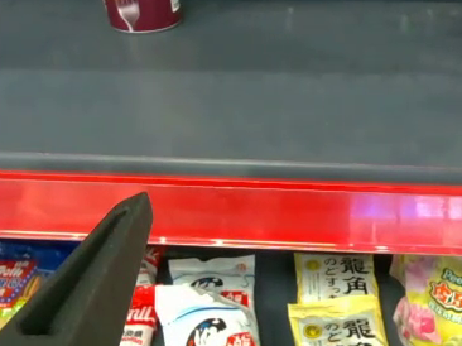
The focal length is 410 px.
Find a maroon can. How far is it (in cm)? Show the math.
Position in the image: (142, 13)
Edges: (107, 13), (179, 13)
Size in the image = 179 - 107 = 72 px
Physical size ≈ 5.3 cm
Distance = focal length * physical size / size in the image = 410 * 5.3 / 72 = 30.2 cm
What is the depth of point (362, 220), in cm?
19.4
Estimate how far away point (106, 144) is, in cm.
20.6
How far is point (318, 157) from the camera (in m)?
0.200
